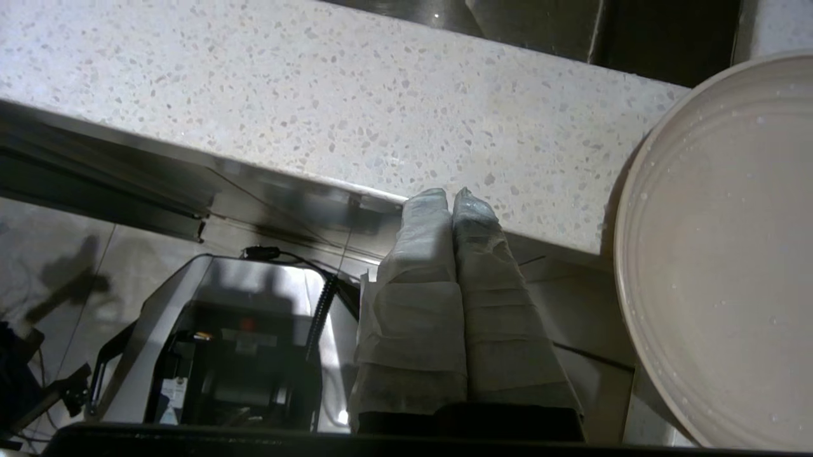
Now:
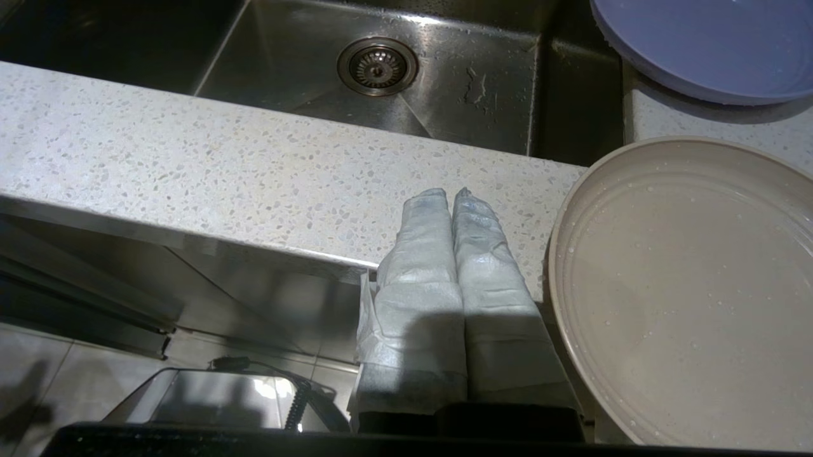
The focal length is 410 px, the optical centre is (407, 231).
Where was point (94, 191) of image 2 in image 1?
[85, 95]
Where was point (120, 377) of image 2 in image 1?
[163, 256]
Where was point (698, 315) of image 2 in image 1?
[787, 283]
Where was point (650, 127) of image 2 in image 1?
[778, 31]
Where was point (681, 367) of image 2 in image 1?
[751, 341]
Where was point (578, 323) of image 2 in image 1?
[639, 285]
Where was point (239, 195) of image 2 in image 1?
[249, 106]
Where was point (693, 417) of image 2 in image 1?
[753, 395]
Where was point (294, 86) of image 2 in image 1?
out of view
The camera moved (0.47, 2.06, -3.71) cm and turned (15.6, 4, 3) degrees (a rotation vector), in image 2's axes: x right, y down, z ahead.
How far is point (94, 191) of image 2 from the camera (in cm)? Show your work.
Match in image 1: (85, 95)
Lens distortion: small
Without the rotation = (85, 95) rotated by (-15.6, -4, -3) degrees = (49, 225)
Parallax in x = 49 − 94 = -45 px
Pixels from centre = 49 − 407 = -358 px
Depth = (focal length × move right − pixels from centre × move ahead) ÷ parallax = (410 × 0.47 − (-358) × (-3.71)) ÷ (-45) = (192.7 − 1328.18) ÷ (-45) = -1135.48 ÷ (-45) = 25.2 cm
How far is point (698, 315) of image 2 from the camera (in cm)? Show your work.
Match in image 1: (787, 283)
Lens distortion: small
Without the rotation = (787, 283) rotated by (-15.6, -4, -3) degrees = (764, 376)
Parallax in x = 764 − 698 = 66 px
Pixels from centre = 764 − 407 = 357 px
Depth = (focal length × move right − pixels from centre × move ahead) ÷ parallax = (410 × 0.47 − 357 × (-3.71)) ÷ 66 = (192.7 − (-1324.47)) ÷ 66 = 1517.17 ÷ 66 = 23.0 cm
